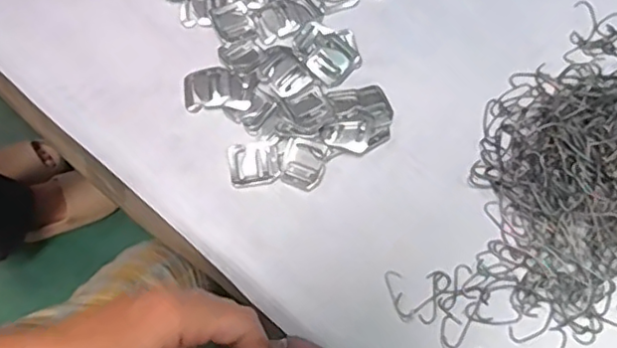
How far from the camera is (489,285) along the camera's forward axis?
1.352ft

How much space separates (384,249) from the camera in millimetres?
420

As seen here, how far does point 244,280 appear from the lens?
1.356ft

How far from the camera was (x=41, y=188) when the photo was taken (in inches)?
45.34

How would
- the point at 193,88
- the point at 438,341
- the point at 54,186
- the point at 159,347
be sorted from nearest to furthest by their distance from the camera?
the point at 159,347 < the point at 438,341 < the point at 193,88 < the point at 54,186

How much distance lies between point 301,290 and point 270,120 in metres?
0.121

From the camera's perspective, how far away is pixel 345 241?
1.385 feet

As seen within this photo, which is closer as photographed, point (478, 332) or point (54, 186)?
point (478, 332)

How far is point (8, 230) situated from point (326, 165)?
702 millimetres

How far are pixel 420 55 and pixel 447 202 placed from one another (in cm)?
11.8

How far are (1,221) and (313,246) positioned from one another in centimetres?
68.7

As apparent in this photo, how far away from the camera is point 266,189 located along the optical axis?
16.84 inches

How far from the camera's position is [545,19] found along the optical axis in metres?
0.486

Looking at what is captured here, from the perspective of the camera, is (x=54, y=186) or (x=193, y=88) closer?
(x=193, y=88)

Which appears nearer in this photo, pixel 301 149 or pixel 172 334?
pixel 172 334

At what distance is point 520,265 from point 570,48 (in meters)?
0.179

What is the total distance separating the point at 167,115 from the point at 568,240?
11.58 inches

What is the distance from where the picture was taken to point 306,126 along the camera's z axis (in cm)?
43.4

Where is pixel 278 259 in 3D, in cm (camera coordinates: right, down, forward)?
(-2.0, 5.8, 41.8)

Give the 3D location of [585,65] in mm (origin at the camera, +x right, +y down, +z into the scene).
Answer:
(211, -83, 470)

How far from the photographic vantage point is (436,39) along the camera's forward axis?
47.7cm

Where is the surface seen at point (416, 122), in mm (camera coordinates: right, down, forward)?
(79, -37, 448)

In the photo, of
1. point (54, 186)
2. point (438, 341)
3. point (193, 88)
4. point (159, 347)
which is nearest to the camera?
point (159, 347)
